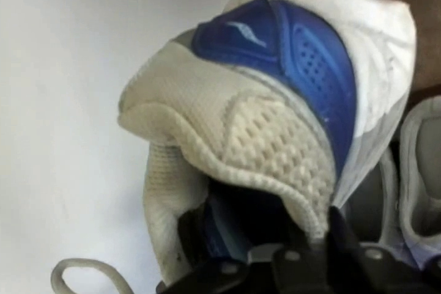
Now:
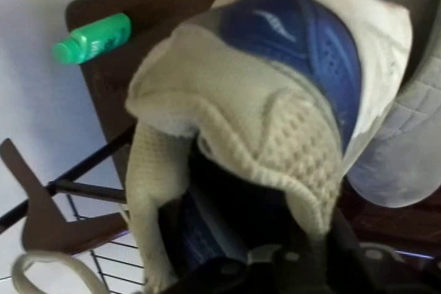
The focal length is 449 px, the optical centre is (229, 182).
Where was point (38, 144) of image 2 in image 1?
hidden
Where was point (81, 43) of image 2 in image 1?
hidden
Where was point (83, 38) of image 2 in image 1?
hidden
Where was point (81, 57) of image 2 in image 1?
hidden
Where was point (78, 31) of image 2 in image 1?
hidden
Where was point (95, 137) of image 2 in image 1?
hidden
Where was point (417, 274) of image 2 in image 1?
on the gripper
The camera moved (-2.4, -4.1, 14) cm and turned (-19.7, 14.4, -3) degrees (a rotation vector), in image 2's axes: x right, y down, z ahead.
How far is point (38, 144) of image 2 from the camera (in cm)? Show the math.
Match in image 1: hidden, so can't triangulate
Estimated depth ≈ 84.4 cm
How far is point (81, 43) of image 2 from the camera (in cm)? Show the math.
Match in image 1: hidden, so can't triangulate
Estimated depth ≈ 46.8 cm
